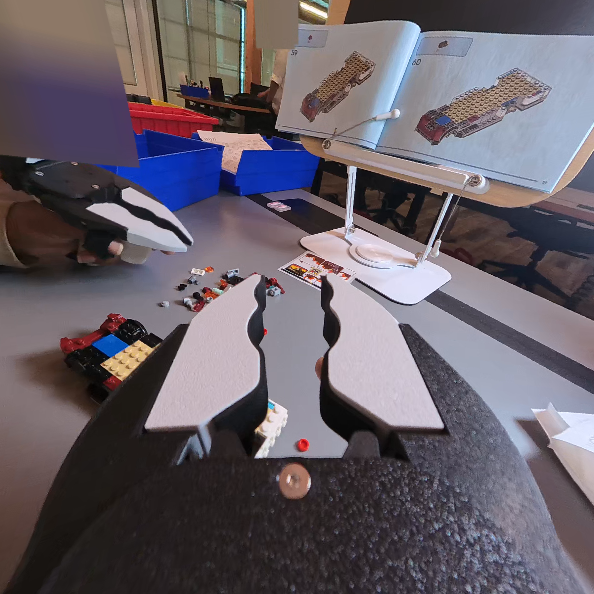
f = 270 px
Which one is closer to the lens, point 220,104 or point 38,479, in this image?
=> Point 38,479
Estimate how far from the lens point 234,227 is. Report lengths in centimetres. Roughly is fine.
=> 49 cm
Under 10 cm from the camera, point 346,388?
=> Yes
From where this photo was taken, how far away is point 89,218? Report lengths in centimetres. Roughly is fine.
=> 24 cm
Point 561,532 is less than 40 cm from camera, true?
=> Yes
